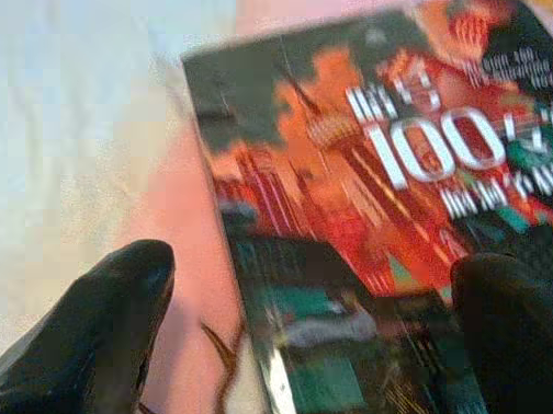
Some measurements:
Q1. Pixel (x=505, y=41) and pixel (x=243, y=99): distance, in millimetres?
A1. 104

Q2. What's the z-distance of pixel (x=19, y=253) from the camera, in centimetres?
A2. 15.2

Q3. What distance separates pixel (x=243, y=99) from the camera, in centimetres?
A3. 16.3

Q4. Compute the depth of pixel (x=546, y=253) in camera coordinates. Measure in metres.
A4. 0.128

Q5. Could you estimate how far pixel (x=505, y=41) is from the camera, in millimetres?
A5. 175

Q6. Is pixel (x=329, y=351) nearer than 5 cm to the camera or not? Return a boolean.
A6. false

